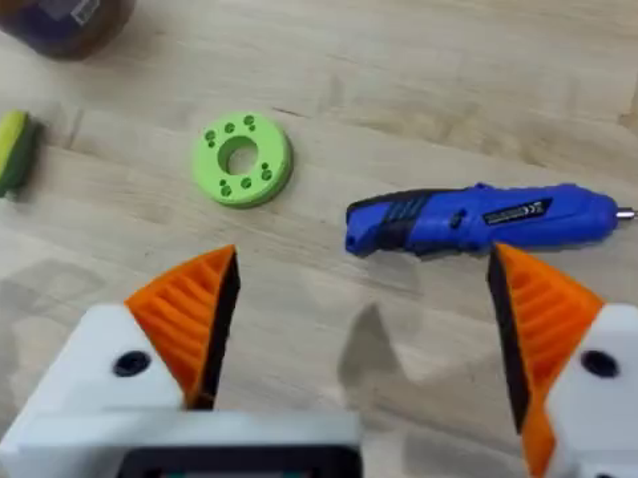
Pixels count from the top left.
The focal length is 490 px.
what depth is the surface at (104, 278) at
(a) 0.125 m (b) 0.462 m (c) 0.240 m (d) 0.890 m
b
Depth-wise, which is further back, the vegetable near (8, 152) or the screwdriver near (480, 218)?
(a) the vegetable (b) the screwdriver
a
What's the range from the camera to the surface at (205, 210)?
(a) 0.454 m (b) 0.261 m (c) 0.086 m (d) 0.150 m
a
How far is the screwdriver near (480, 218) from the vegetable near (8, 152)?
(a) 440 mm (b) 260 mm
a
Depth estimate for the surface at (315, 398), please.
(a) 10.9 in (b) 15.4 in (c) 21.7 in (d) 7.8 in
b
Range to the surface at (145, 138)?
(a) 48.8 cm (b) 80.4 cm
a
